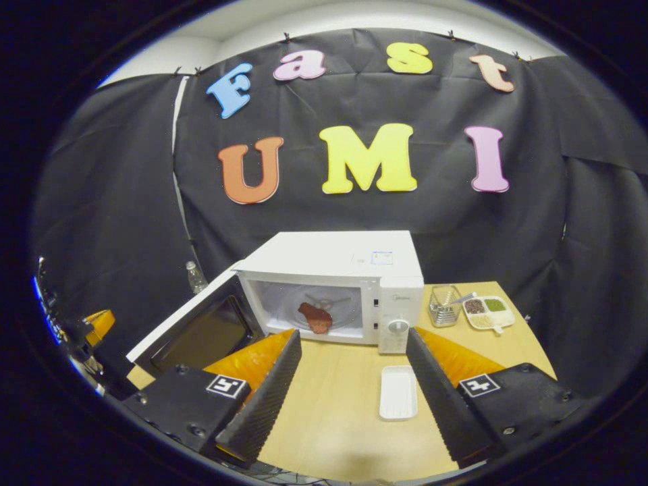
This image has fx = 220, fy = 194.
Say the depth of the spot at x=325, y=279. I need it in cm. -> Estimated at 41.7 centimeters.
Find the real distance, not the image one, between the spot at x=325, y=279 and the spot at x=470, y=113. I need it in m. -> Close to 0.881 meters.
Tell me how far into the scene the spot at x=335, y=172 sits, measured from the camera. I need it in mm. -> 801 millimeters from the camera.
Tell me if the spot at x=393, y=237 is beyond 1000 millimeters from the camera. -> Nope.
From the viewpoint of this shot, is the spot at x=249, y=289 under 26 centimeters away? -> Nope.
